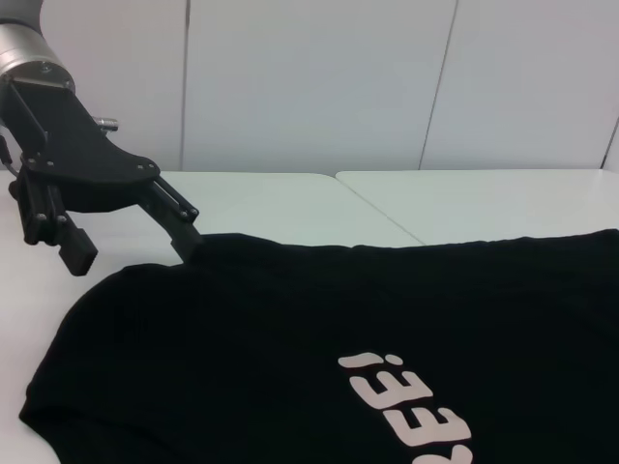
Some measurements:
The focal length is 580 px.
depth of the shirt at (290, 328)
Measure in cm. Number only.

46

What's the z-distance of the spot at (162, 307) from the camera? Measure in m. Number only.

0.45

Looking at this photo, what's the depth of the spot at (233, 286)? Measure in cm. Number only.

50

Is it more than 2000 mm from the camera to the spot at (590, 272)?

nope

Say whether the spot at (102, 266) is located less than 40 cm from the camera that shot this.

nope

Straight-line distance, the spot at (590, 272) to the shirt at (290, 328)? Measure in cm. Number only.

38

